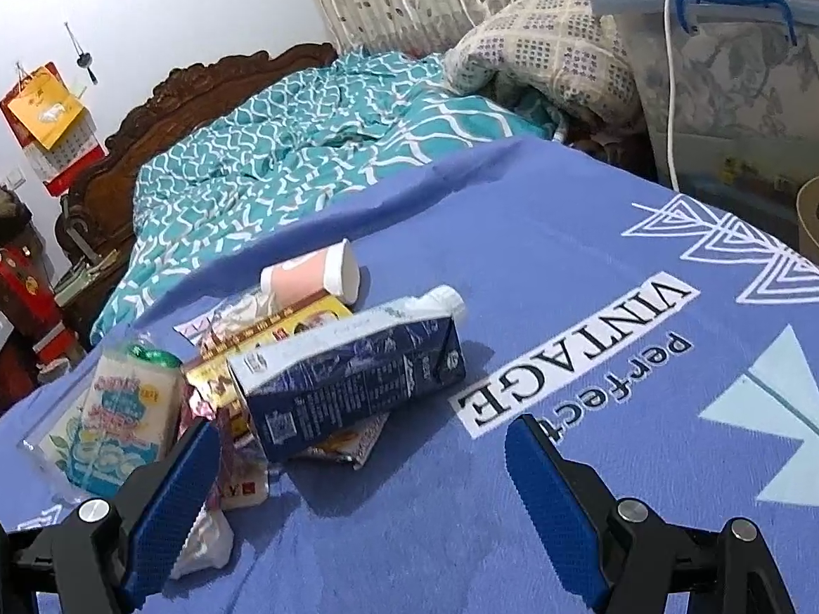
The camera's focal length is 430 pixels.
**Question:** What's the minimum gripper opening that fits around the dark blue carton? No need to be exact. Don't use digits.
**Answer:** Five centimetres

